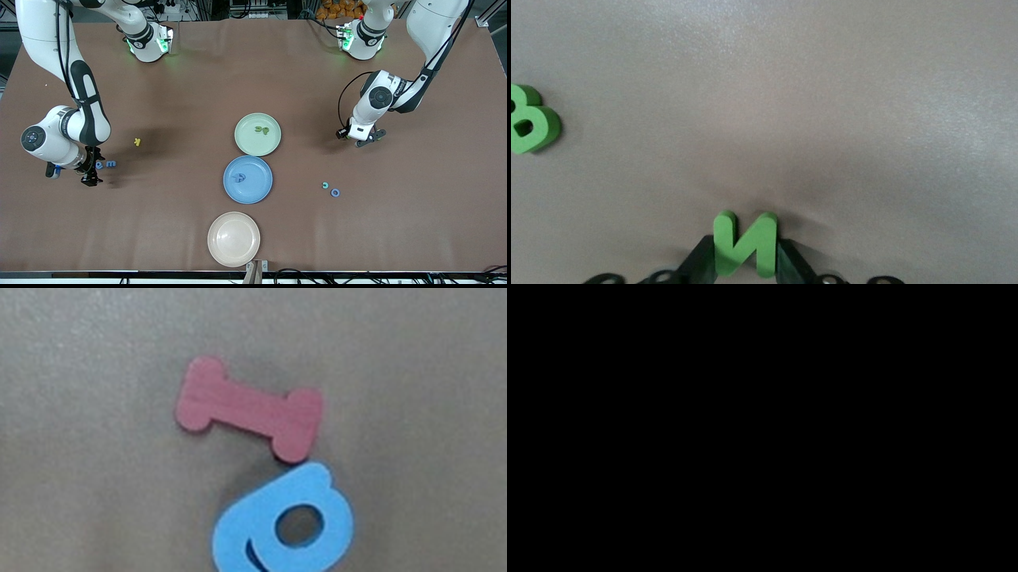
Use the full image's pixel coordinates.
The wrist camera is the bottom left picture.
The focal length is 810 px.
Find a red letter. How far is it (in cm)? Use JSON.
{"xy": [249, 408], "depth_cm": 18.4}
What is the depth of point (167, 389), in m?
0.191
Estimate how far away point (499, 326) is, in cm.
18.8
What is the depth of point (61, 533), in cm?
19.4
